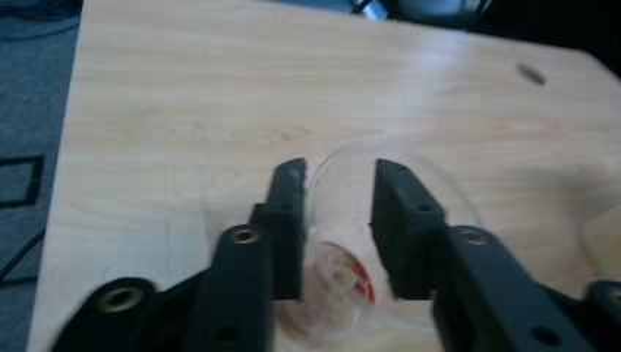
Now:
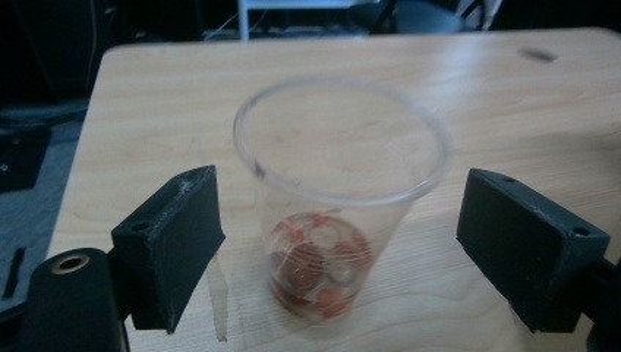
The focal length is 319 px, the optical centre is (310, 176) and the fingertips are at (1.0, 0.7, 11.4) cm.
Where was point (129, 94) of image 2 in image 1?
[123, 49]
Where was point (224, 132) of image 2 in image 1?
[230, 120]
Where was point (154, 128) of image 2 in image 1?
[154, 101]
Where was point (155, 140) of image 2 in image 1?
[156, 118]
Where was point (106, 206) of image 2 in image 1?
[105, 197]
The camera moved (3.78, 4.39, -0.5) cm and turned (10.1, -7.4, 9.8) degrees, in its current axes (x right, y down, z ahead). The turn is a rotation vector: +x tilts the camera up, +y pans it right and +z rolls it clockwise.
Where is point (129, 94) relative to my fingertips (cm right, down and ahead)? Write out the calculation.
Match in image 1: (123, 49)
Lens distortion: small
Corrected for the turn = (123, 49) rotated by (-10.1, 7.4, -9.8) degrees = (169, 142)
Shift in y = 142 - 94 = 48 px
Pixels from centre = 142 - 176 = -34 px
Depth = (focal length · move down - pixels from centre · move ahead) / shift = (319 · 4.39 - (-34) · (-0.5)) / 48 = (1400.41 - 17) / 48 = 1383.41 / 48 = 28.8 cm
Right of the camera ≈ -16.5 cm
Down from the camera ≈ -7.4 cm
Offset = (right, down, depth) - fingertips = (-16.5, -7.4, 28.8) - (1.0, 0.7, 11.4) = (-17.5, -8.1, 17.4) cm
Between the fingers? no
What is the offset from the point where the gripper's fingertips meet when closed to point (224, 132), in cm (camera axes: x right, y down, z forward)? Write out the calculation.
Match in image 1: (230, 120)
Lens distortion: small
Corrected for the turn = (230, 120) rotated by (-10.1, 7.4, -9.8) degrees = (270, 188)
Shift in y = 188 - 132 = 56 px
Pixels from centre = 188 - 176 = 12 px
Depth = (focal length · move down - pixels from centre · move ahead) / shift = (319 · 4.39 - 12 · (-0.5)) / 56 = (1400.41 - (-6)) / 56 = 1406.41 / 56 = 25.1 cm
Right of the camera = (x - centre x) · depth / focal length = (224 - 310) · 25.1 / 319 = -6.8 cm
Down from the camera = (y - centre y) · depth / focal length = (132 - 176) · 25.1 / 319 = -3.5 cm
Offset = (right, down, depth) - fingertips = (-6.8, -3.5, 25.1) - (1.0, 0.7, 11.4) = (-7.8, -4.2, 13.7) cm
Between the fingers? no
